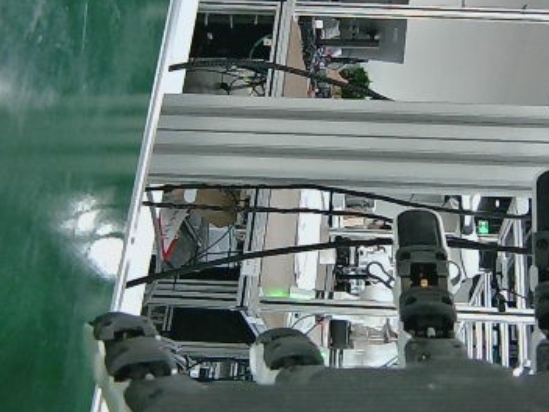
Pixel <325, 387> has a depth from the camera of 12.7 centimetres.
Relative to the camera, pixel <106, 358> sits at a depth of 21.0 centimetres.
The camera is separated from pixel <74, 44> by 25.5 centimetres.
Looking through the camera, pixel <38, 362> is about 24.4 centimetres away.
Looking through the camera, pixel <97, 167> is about 28.4 centimetres away.
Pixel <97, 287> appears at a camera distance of 29.0 centimetres.
